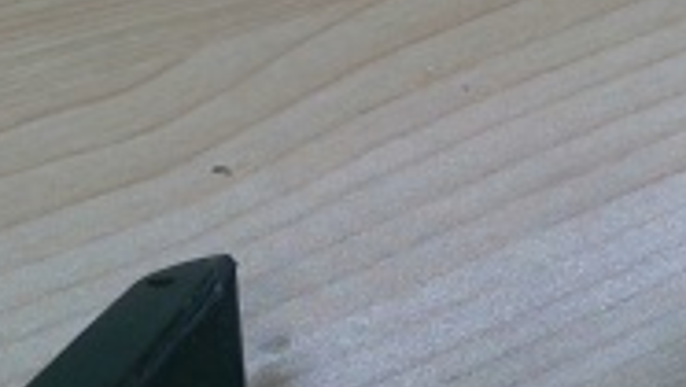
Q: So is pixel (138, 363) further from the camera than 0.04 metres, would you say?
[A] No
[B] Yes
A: [B]
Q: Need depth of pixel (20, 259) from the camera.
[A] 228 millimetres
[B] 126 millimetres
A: [B]
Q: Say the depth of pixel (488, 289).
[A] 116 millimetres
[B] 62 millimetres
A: [A]
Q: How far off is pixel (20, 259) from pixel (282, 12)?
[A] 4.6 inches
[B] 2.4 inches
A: [B]
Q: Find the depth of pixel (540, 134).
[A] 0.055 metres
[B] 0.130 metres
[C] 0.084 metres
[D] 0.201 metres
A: [B]
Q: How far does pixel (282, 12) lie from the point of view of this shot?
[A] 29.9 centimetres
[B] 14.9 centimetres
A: [B]
